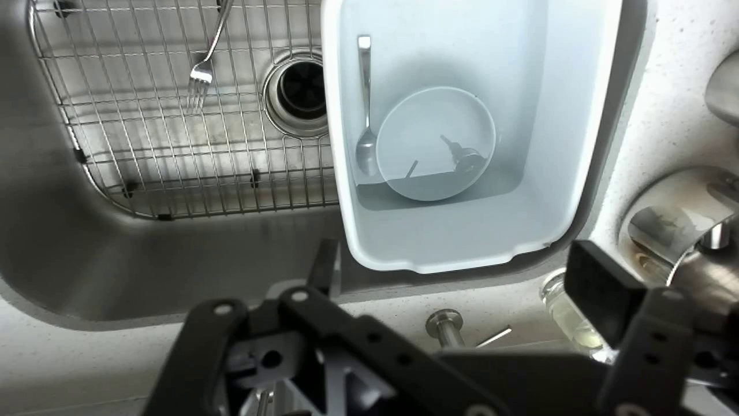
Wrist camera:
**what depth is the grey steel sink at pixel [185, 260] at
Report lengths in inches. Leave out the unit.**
24.1

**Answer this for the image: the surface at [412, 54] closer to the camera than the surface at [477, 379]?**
no

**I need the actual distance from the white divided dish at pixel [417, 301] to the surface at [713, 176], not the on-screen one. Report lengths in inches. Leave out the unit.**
can't see any white divided dish

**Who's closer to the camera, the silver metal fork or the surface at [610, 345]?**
surface at [610, 345]

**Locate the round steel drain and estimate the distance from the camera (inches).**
[301, 89], 24.9 inches

